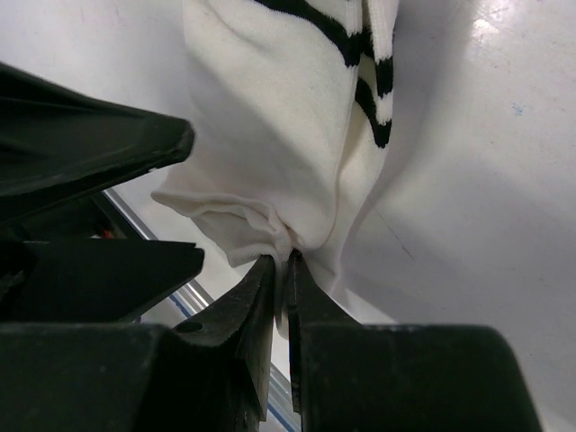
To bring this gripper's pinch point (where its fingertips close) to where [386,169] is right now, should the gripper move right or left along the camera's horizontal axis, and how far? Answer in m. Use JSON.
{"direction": "right", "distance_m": 0.031}

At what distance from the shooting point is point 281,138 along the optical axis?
11.8 cm

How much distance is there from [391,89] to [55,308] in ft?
0.461

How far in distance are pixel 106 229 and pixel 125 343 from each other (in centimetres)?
37.2

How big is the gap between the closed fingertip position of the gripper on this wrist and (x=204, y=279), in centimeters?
13.8

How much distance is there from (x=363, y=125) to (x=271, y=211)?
2.26 inches

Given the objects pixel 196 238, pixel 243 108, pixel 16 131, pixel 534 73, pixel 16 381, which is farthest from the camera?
pixel 196 238

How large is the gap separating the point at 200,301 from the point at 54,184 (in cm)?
23.5

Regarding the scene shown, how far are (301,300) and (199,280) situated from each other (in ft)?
0.675

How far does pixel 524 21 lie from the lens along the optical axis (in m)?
0.061

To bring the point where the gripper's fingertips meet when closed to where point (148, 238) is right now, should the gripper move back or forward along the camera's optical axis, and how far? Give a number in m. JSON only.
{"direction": "forward", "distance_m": 0.153}

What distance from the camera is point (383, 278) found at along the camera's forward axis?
12.4 cm

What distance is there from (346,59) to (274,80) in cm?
3.0

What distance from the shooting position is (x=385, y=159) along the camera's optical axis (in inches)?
3.80

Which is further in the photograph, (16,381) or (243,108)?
(243,108)

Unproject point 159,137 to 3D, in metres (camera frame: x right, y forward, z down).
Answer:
(-0.038, 0.098, -0.021)

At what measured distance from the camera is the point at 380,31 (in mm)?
69

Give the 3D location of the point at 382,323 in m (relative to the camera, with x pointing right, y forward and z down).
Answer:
(0.035, 0.139, 0.043)

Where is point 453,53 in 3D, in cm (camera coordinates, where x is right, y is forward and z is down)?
(3.2, 7.2, -3.3)

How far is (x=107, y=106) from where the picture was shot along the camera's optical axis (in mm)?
98

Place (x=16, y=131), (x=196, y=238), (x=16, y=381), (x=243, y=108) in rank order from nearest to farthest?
(x=16, y=381) → (x=16, y=131) → (x=243, y=108) → (x=196, y=238)

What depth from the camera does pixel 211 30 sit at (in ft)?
0.375

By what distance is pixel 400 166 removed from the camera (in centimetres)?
9.5

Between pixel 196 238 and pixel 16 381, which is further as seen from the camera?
pixel 196 238

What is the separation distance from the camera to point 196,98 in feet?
0.462

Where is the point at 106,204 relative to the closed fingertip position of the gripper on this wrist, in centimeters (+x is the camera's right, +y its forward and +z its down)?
(-17.1, 17.9, -2.7)

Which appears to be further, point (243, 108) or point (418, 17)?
point (243, 108)
